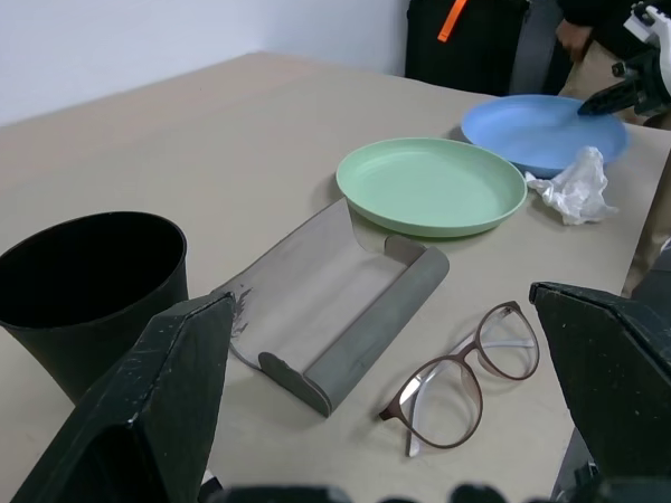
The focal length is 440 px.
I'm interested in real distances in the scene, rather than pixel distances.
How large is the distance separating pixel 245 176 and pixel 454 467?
1.136 feet

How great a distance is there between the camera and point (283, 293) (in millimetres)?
324

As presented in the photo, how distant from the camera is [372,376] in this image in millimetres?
268

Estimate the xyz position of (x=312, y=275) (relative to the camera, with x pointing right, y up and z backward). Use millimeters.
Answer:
(-18, -19, -341)

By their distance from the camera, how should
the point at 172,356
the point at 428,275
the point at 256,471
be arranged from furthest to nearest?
the point at 428,275 → the point at 256,471 → the point at 172,356

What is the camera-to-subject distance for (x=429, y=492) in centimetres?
21.9

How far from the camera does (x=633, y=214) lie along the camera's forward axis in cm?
42.0

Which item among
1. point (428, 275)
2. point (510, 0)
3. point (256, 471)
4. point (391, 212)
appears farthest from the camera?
point (510, 0)

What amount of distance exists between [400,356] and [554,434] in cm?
9.6

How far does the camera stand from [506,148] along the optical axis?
0.536 metres

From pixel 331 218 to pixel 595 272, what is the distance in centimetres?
21.9

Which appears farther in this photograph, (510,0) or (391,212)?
(510,0)

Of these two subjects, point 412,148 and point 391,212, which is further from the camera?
point 412,148

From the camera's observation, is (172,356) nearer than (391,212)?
Yes

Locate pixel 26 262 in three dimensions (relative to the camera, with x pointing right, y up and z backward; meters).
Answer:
(-0.138, -0.005, -0.195)

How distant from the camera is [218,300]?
0.095m

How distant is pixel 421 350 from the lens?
11.19 inches

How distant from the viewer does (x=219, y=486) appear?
0.206 metres

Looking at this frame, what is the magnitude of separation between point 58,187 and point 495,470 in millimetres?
468

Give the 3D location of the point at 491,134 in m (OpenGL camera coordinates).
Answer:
(0.201, 0.150, -0.566)

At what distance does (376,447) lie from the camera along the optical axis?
0.771 ft

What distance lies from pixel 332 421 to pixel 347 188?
244 mm

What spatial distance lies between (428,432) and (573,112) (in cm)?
54.2
